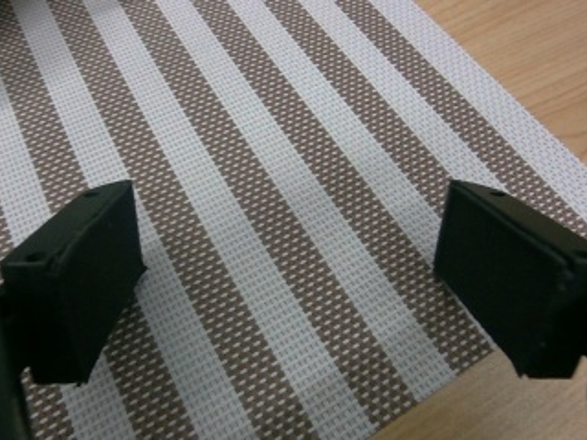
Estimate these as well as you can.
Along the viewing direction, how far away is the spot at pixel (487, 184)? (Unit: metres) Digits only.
0.115
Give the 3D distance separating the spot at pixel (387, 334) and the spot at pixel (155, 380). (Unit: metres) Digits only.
0.055
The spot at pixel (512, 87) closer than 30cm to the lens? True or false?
true
